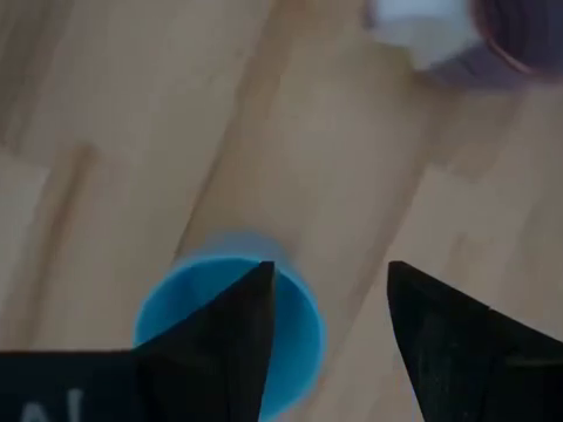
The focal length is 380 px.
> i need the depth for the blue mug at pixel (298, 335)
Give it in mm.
Roughly 204 millimetres.
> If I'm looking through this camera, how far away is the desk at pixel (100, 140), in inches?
9.8 inches from the camera.
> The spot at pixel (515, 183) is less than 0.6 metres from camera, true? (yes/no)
Yes
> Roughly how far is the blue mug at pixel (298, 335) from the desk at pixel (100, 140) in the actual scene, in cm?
Estimated: 17.4 centimetres.
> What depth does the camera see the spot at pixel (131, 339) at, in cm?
Roughly 27.1 centimetres.
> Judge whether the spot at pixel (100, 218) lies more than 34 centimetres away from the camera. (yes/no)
No
